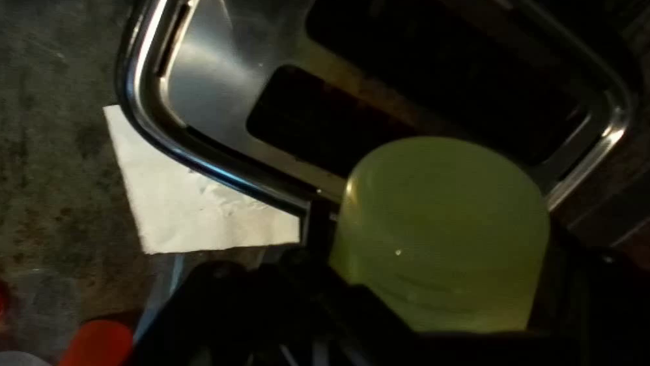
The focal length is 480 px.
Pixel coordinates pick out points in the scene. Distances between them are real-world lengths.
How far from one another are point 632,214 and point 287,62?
44.7 cm

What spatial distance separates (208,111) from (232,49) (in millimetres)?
28

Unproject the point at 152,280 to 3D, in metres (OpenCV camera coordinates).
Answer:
(-0.177, 0.100, 0.493)

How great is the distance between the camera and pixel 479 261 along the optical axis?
4.98 inches

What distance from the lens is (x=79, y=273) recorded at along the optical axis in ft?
1.560

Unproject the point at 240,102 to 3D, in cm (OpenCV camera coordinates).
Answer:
(-3.4, -3.2, 19.3)

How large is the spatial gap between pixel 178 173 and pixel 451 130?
276mm

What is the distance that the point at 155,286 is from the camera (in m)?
0.499

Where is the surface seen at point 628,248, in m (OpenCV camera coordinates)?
(0.300, 0.065, 0.467)

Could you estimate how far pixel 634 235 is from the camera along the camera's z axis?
18.47 inches

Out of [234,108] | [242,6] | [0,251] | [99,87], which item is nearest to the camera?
[242,6]

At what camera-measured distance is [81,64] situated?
361mm

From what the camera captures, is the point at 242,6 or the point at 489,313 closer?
the point at 489,313

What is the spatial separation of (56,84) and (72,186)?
0.309 feet

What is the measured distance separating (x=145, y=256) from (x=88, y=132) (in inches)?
5.50

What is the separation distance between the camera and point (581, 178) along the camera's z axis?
234mm

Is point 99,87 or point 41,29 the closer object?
point 41,29

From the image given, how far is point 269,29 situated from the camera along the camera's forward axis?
0.177 m

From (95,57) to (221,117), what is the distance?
0.219 metres

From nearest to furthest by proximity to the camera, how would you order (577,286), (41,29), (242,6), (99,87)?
(577,286), (242,6), (41,29), (99,87)

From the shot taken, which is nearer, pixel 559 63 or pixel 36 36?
pixel 559 63

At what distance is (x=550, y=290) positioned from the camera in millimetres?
141

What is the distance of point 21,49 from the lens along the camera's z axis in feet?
1.146
